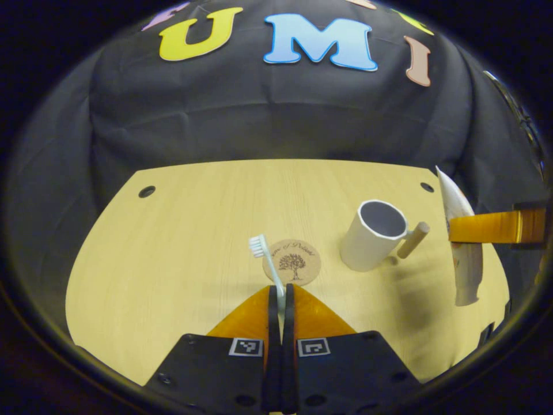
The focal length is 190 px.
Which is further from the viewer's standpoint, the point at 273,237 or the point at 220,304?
the point at 273,237

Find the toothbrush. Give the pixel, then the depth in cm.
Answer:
[262, 246], 17.4 cm

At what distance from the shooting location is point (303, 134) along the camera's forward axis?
69.0 centimetres

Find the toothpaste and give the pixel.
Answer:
[464,253]

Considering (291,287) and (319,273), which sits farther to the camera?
(319,273)

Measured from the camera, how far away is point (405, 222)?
232 mm

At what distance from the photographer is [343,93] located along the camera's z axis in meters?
0.555

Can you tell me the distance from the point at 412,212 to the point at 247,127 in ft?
2.230

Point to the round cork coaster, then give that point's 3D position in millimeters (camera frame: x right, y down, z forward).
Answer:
(292,262), at (27, 108, 301)

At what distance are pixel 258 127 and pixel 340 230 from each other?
22.12 inches

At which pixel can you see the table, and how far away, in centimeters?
(171, 242), 33.1 centimeters

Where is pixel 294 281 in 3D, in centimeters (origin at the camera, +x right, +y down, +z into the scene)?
(2.8, 13.8, 27.6)

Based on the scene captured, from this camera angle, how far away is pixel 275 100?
0.595 m

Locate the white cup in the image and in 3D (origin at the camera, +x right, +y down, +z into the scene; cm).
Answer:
[373,235], at (13.3, 4.3, 22.3)

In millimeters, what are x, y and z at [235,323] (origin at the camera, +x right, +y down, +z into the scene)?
(-24, 75, 83)

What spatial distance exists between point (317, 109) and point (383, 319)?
77.0 centimetres

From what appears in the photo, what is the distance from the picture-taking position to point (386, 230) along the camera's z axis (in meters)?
0.276

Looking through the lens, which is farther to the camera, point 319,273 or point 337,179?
point 337,179

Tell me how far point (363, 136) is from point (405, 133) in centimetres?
24.1

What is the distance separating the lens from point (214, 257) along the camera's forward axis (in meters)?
0.310

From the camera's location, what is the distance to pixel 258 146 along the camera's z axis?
72.5 centimetres

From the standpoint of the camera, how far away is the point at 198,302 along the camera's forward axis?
0.238 meters
